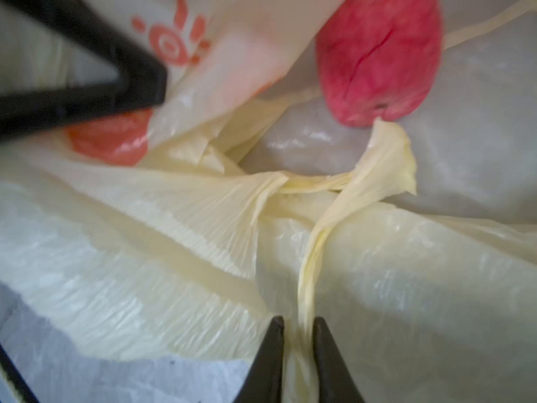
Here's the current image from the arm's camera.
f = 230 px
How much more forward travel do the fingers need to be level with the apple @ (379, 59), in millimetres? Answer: 65
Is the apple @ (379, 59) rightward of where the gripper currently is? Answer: Yes.
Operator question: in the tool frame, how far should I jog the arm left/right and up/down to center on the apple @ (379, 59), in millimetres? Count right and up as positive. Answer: [40, 96]
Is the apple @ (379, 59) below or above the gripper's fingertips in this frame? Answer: Above.
